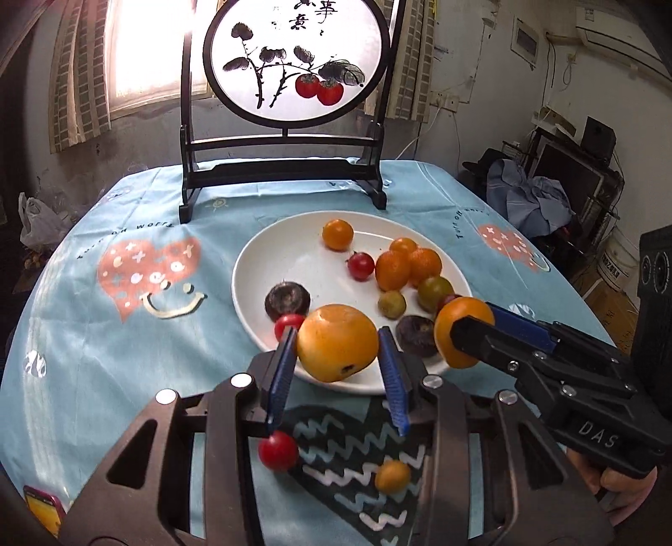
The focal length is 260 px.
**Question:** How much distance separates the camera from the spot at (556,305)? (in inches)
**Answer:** about 11.6 inches

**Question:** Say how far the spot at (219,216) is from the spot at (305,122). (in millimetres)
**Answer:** about 209 millimetres

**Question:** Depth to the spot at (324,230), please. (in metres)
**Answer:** about 0.323 metres

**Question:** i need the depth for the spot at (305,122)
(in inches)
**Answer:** about 15.1 inches

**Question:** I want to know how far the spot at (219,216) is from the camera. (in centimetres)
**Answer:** about 36.4 centimetres

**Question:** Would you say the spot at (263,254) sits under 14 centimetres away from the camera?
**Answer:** no

